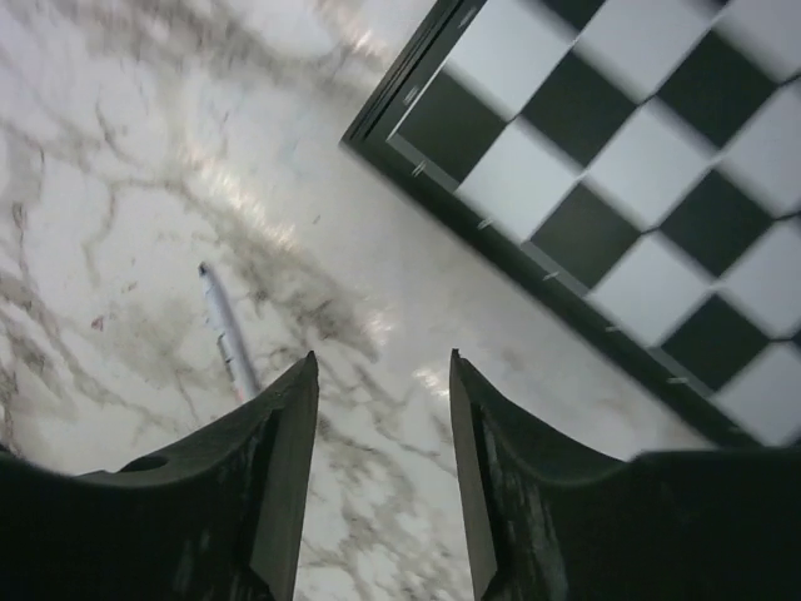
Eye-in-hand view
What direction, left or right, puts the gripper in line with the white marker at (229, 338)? left
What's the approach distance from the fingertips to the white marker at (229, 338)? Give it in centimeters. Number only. 7.1
